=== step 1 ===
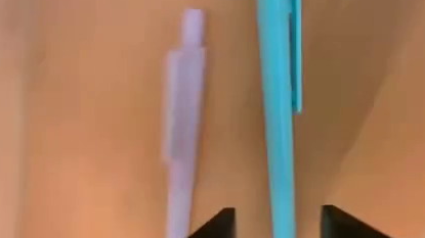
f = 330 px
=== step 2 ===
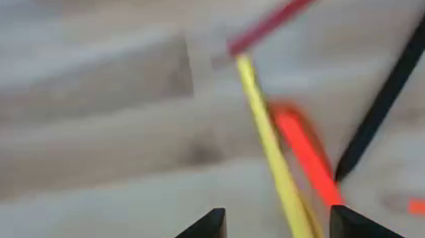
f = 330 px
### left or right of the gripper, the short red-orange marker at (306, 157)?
Right

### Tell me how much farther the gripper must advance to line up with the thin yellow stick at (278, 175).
Approximately 86 millimetres

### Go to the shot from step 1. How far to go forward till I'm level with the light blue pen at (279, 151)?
Approximately 18 millimetres

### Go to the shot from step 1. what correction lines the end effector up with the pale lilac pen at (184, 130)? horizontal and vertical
Left: 32 millimetres / up: 26 millimetres

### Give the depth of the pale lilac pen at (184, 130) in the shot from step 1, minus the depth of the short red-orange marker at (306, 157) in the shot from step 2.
-76 millimetres

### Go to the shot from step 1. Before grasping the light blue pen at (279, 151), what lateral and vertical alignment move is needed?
Right: 2 millimetres / up: 19 millimetres

